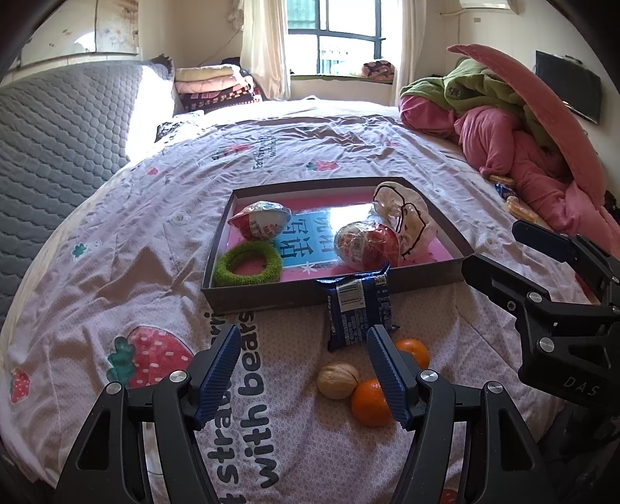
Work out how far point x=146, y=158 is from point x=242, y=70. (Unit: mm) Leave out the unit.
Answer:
1594
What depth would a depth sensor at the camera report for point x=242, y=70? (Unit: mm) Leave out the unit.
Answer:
1501
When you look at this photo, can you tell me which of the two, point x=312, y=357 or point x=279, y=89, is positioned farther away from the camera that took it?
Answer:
point x=279, y=89
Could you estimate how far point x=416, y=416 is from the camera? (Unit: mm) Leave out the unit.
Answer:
59
